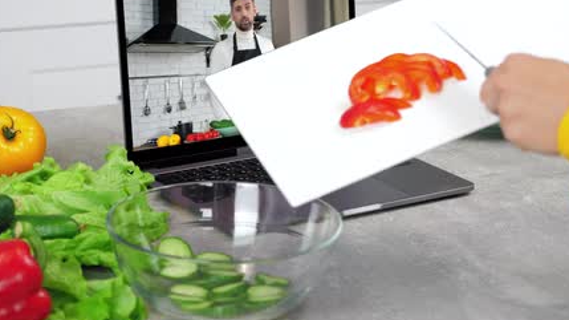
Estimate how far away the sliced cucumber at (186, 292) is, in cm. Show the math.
Opposite edges: (170, 288), (207, 294)
Physical size ≈ 3.7 cm
Size in pixels = sqrt((207 - 170)^2 + (294 - 288)^2) = 37 px
Focal length ≈ 1000 px
Distance from the camera = focal length * physical size / size in pixels = 1000 * 3.7 / 37 = 100.0 cm
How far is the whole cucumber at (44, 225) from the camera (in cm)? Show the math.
Opposite edges: (16, 221), (77, 221)
Physical size ≈ 6.6 cm
Size in pixels = 77 - 16 = 61 px
Distance from the camera = focal length * physical size / size in pixels = 1000 * 6.6 / 61 = 108.2 cm
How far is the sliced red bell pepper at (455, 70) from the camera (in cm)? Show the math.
Opposite edges: (445, 59), (459, 80)
Physical size ≈ 2.9 cm
Size in pixels = sqrt((459 - 445)^2 + (80 - 59)^2) = 25 px
Distance from the camera = focal length * physical size / size in pixels = 1000 * 2.9 / 25 = 116.0 cm
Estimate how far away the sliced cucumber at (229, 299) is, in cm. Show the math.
Opposite edges: (214, 300), (245, 297)
Physical size ≈ 3.1 cm
Size in pixels = sqrt((245 - 214)^2 + (300 - 297)^2) = 31 px
Distance from the camera = focal length * physical size / size in pixels = 1000 * 3.1 / 31 = 100.0 cm
